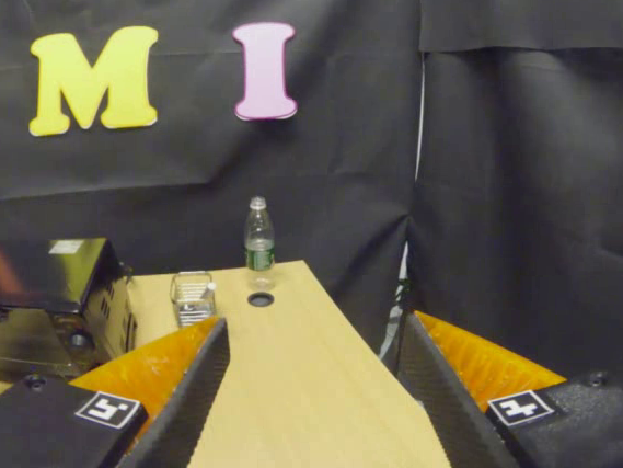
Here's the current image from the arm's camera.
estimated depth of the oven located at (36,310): 0.335m
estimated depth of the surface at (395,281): 1.276m
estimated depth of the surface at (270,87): 0.860m
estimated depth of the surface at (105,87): 0.717m
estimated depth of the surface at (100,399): 0.075m
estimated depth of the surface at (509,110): 0.679m
